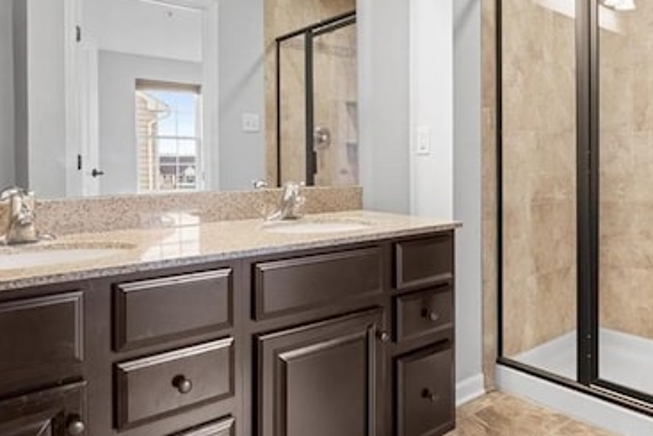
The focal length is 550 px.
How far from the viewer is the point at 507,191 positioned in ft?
8.25

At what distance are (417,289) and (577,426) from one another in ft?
3.17

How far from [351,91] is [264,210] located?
0.64m

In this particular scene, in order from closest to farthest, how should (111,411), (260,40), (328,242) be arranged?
1. (111,411)
2. (328,242)
3. (260,40)

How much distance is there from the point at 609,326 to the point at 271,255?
1696mm

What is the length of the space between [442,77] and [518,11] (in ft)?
1.94

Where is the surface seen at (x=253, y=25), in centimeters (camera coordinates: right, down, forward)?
(-27, -73, 207)

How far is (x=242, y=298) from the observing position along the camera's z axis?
4.85ft

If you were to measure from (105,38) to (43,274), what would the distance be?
89 cm

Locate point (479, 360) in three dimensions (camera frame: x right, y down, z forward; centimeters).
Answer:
(70, 64, 248)

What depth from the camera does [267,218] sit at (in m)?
2.15

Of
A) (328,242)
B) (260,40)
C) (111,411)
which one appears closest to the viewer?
(111,411)

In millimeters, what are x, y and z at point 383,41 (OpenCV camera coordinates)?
(255, -779, 2360)

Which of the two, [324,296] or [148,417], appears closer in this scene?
[148,417]

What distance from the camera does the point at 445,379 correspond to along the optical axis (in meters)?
1.96

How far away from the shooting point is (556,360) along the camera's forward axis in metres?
2.52

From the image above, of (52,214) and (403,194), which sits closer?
(52,214)

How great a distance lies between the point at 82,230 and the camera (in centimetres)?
180

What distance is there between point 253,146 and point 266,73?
11.2 inches

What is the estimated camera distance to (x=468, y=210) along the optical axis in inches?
93.1

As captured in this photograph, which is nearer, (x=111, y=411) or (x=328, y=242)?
(x=111, y=411)

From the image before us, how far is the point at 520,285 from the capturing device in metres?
2.61

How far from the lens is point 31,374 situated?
124 centimetres
